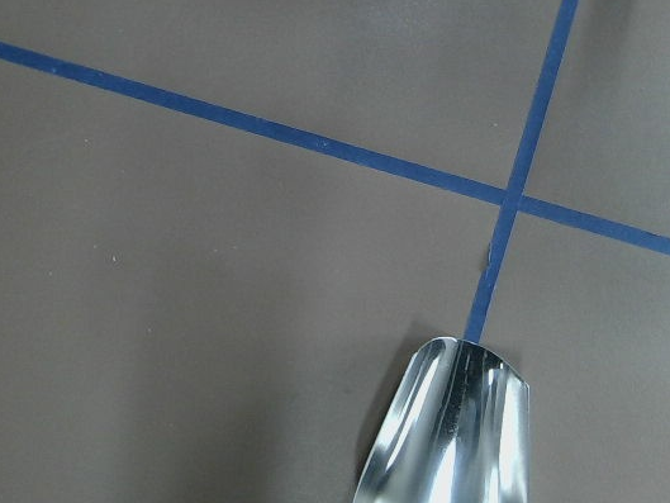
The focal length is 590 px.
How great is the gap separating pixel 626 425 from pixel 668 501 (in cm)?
5.3

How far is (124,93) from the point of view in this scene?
13.75 inches

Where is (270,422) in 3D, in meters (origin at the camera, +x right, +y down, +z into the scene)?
(-0.038, 0.102, 0.351)

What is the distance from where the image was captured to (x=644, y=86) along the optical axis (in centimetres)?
35.3

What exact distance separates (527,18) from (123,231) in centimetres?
27.6

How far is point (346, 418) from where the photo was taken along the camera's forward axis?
1.155 feet

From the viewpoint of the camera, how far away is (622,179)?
13.91 inches

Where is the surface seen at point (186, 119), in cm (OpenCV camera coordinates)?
(-8.9, -7.9, 35.0)

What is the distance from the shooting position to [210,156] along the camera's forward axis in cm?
35.0

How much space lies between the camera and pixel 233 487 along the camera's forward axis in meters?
0.351

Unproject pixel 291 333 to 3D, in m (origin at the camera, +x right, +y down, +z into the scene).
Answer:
(-0.026, 0.049, 0.351)

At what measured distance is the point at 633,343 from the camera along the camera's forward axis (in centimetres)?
35.4

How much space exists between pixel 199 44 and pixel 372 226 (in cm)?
15.1

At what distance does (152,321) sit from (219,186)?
8.9 centimetres

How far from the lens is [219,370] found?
35.1 cm

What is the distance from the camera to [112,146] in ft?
1.146

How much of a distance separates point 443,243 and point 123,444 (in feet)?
0.736

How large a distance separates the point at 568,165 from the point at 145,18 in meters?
0.270
